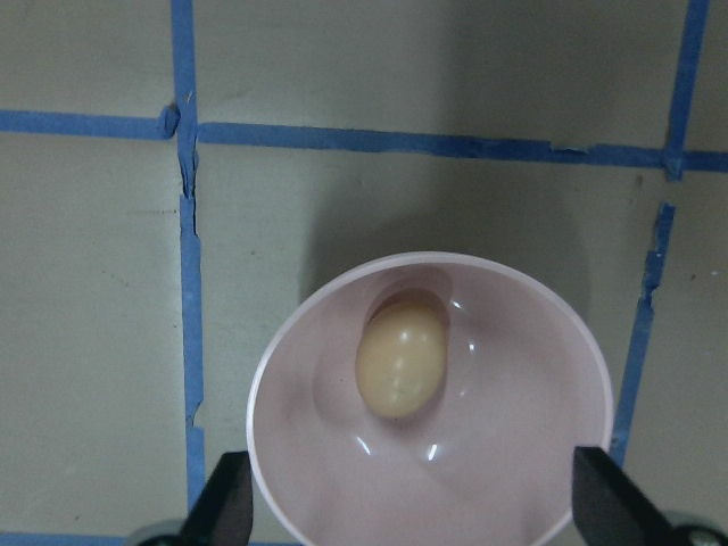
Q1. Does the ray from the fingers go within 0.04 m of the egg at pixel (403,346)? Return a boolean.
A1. True

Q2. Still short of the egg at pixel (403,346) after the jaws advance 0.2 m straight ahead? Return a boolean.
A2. False

